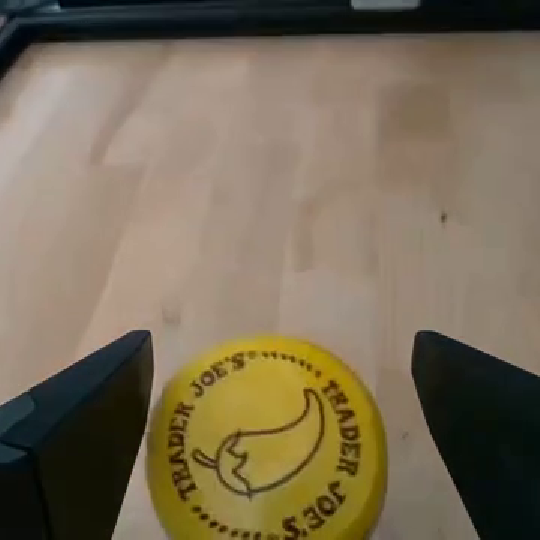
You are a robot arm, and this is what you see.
Sideways move to line up with the yellow lid, please. Reply in plain English.
0.4 centimetres to the left, roughly.
The yellow lid: how far above or below the gripper axis, as the wrist camera sees it? Reply in plain English.
Move 0.7 centimetres down.
Where along the depth axis is the yellow lid, counting from the camera? Reply in plain English.
It's 9.1 centimetres away.
